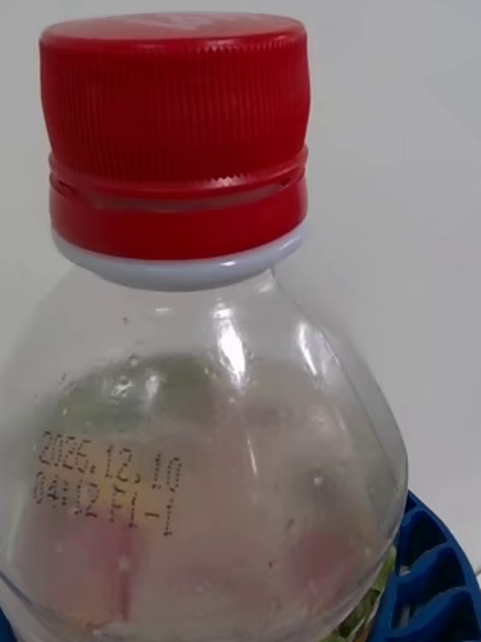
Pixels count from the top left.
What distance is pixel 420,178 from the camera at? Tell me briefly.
The distance between the lens and pixel 420,178 is 0.324 m.
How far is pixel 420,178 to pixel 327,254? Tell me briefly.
Pixel 420,178 and pixel 327,254 are 0.072 m apart.
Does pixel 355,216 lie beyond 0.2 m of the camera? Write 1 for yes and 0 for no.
1
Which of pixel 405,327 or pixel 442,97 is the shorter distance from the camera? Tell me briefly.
The nearer to the camera, of pixel 405,327 and pixel 442,97, is pixel 442,97.
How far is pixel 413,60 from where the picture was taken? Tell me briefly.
Seen from the camera, pixel 413,60 lies at a depth of 0.293 m.
